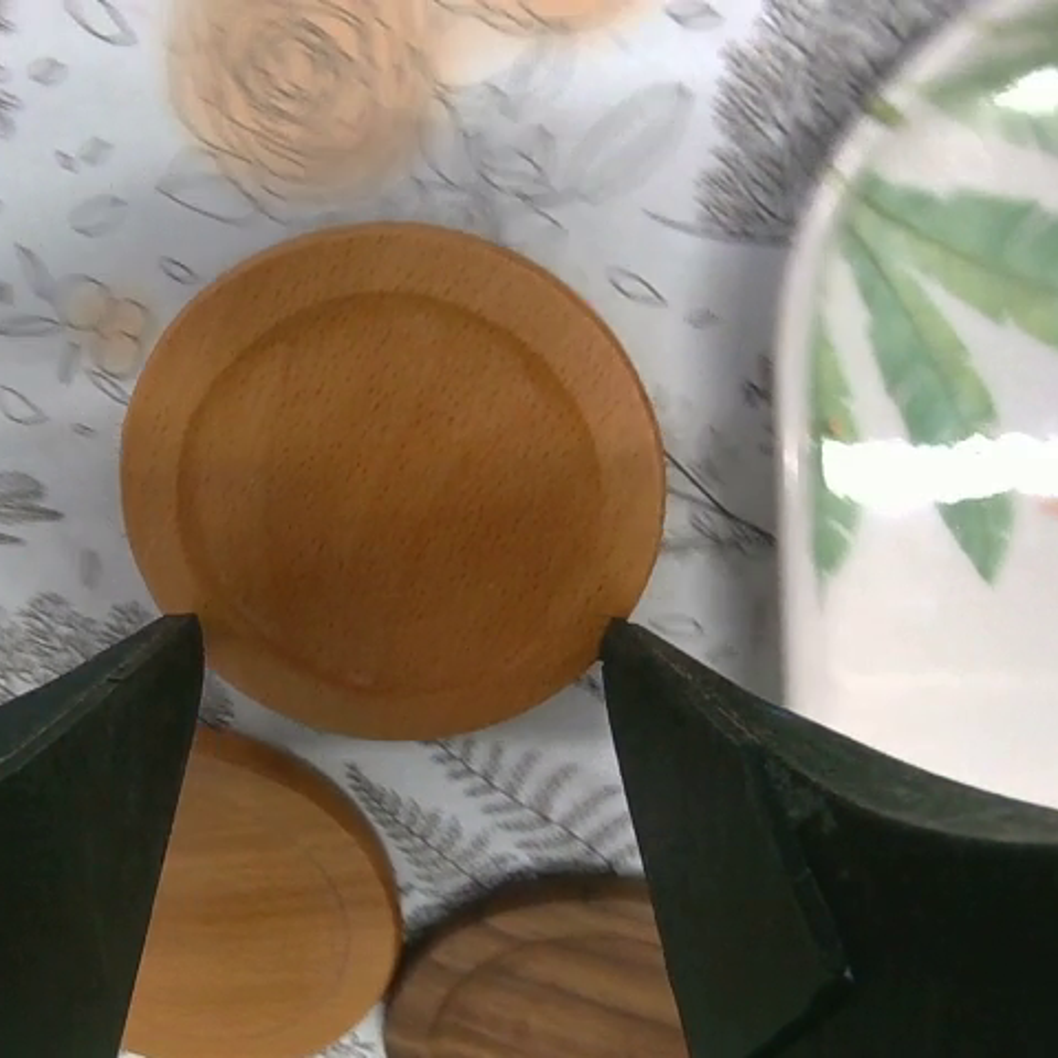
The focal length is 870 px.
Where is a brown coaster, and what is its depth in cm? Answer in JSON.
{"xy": [391, 472], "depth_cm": 14.0}
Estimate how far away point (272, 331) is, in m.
0.13
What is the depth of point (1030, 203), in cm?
11.9
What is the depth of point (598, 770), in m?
0.16
